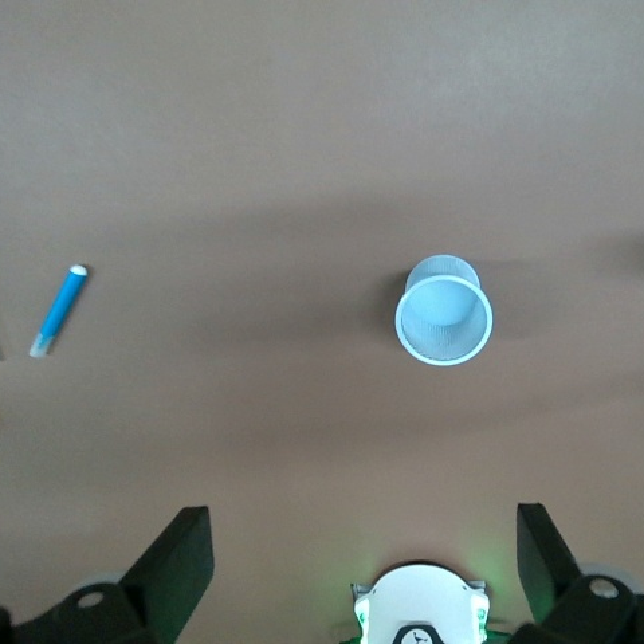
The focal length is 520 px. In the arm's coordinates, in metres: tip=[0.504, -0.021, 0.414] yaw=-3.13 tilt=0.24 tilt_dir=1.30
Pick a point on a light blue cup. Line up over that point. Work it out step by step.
Light blue cup: at (444, 318)
Spot straight below the gripper: (411, 245)
Offset right in the image ≈ 0.038 m
Offset up in the image ≈ -0.080 m
Image right, in the arm's axes = (cos(yaw), sin(yaw)) = (cos(-3.13), sin(-3.13)) = (-1.000, -0.012)
Image up, in the arm's axes = (-sin(yaw), cos(yaw)) = (0.012, -1.000)
Move = offset right × image right + offset up × image up = 0.038 × (-1.000, -0.012) + (-0.080) × (0.012, -1.000) = (-0.039, 0.080) m
Goal = tip + move = (0.504, -0.021) + (-0.039, 0.080) = (0.465, 0.059) m
Length of the move = √((-0.039)² + 0.080²) = 0.089 m
Lined up already (within 0.02 m)? 0.089 ≥ 0.02, so no
